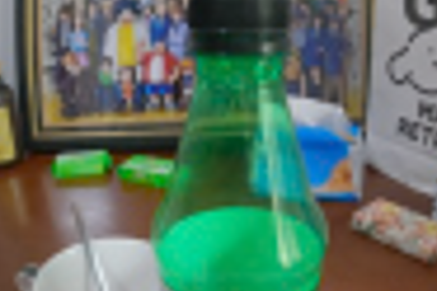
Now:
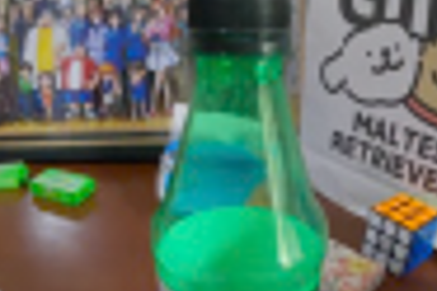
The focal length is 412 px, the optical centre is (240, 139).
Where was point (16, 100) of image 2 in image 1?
[96, 93]
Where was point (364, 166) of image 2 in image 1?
[426, 148]
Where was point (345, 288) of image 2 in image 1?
[425, 245]
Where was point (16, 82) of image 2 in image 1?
[96, 75]
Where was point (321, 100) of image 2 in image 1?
[388, 91]
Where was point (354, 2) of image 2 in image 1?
[417, 6]
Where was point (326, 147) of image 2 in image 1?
[392, 133]
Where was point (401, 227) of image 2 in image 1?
out of view
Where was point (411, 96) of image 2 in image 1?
out of view
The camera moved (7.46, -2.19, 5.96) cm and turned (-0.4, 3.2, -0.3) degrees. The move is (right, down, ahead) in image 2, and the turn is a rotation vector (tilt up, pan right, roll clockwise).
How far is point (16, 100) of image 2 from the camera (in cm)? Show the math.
Same point in image 1: (96, 93)
Lens distortion: too large to triangulate
Depth ~ 57.0 cm
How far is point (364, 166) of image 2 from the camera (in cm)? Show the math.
Same point in image 1: (426, 148)
Lens distortion: too large to triangulate
Depth ~ 45.2 cm
